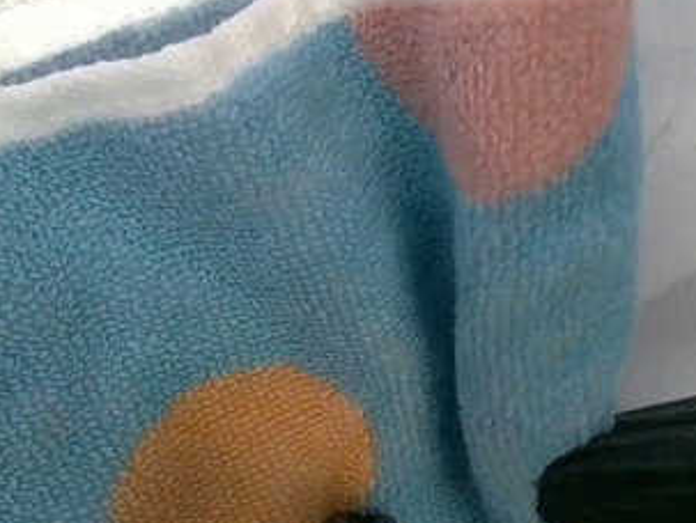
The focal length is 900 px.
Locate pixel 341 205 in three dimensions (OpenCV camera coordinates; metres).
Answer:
(-0.001, -0.008, 0.130)

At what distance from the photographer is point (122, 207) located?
122 millimetres

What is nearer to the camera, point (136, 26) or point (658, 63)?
point (136, 26)

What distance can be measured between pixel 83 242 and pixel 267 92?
0.031 m

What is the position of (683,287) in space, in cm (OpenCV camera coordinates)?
(6.5, 0.5, 17.1)

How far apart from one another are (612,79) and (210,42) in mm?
56

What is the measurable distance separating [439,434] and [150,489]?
46mm

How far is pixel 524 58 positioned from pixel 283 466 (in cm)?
6.7

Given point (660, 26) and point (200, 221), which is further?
point (660, 26)

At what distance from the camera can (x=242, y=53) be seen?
4.98 inches

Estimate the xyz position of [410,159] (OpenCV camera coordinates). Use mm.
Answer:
(9, -15, 134)

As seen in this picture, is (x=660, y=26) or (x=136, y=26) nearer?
(x=136, y=26)

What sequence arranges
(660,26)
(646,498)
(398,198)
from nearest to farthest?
1. (646,498)
2. (398,198)
3. (660,26)

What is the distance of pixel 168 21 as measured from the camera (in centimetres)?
12.6

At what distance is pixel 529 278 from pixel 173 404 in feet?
0.177

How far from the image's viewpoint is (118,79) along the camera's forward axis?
122 millimetres

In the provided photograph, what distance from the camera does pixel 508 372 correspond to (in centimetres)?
13.3

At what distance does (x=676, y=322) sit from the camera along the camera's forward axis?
171 mm

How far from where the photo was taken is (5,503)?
11.9 centimetres

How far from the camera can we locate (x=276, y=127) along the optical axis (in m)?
0.125

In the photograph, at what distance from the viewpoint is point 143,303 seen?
0.124 m

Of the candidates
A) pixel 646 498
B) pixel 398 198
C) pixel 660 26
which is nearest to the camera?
pixel 646 498

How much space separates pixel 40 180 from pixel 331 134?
39 millimetres
